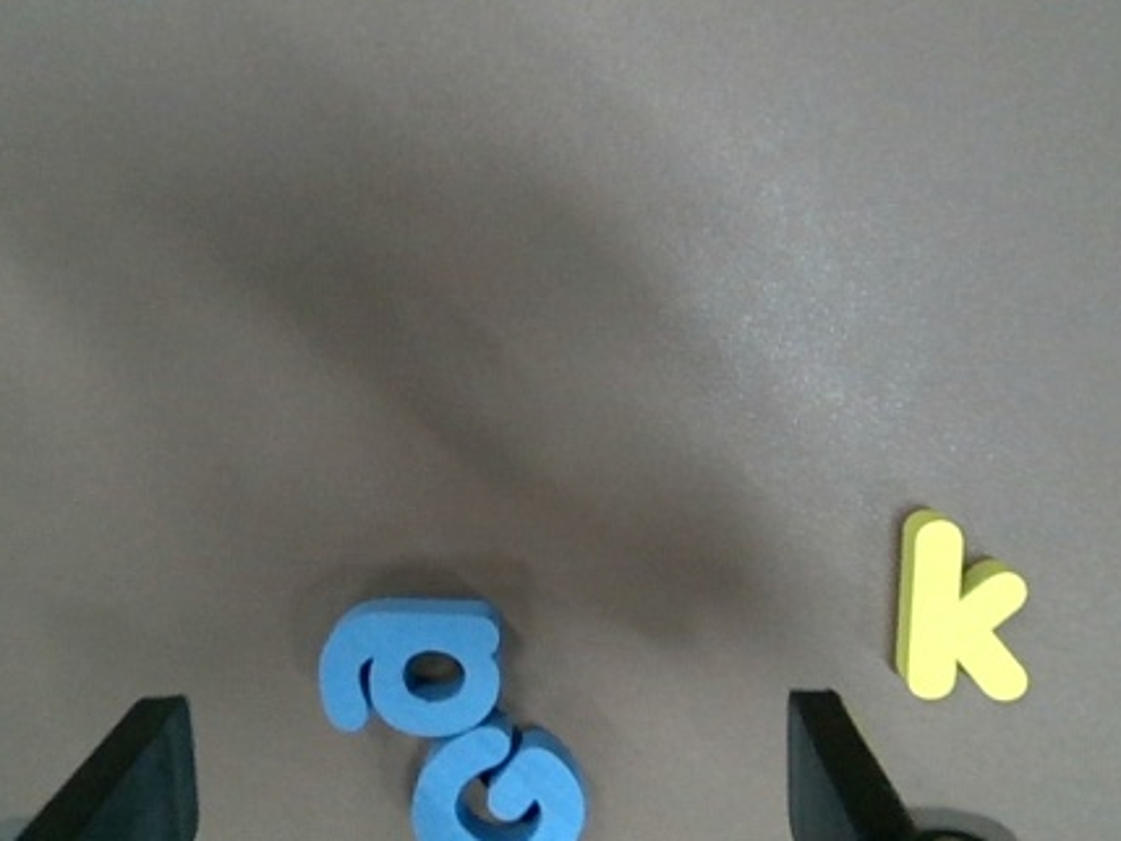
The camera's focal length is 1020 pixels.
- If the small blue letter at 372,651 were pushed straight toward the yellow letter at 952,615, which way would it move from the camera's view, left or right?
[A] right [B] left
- [A]
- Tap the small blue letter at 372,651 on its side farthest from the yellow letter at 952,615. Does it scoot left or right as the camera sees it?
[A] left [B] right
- [B]
